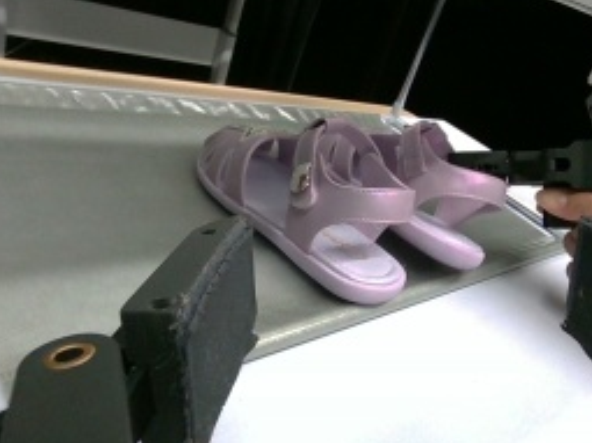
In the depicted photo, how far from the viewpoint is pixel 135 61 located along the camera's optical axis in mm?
1896

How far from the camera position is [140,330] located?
0.074 m

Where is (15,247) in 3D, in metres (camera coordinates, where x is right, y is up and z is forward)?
(-0.122, -0.011, 0.241)

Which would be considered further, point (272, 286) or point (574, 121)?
point (574, 121)

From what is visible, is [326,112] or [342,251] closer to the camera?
[342,251]

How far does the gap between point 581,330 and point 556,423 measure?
180mm

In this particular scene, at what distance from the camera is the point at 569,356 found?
29.0 cm

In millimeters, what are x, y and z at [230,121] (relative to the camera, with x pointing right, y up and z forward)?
(-53, 84, 434)

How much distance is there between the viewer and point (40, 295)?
22.1 centimetres

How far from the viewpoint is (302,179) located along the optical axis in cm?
26.0

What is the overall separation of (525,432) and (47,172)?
0.283 meters

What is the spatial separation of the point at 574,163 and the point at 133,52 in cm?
177.2

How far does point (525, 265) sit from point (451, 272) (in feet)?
0.294

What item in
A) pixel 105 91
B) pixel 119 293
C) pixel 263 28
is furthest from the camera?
pixel 263 28

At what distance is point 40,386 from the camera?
0.067 meters

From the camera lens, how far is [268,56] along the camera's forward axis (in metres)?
2.076

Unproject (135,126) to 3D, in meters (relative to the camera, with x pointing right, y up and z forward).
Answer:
(-0.111, 0.068, 0.376)

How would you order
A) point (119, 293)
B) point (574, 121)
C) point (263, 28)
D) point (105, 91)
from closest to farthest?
point (119, 293), point (105, 91), point (574, 121), point (263, 28)

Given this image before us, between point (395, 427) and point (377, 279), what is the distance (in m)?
0.075

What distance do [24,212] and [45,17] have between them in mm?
1631

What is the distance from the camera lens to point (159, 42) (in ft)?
6.015

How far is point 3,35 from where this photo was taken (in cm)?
159.4

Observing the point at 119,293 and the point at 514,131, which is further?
the point at 514,131
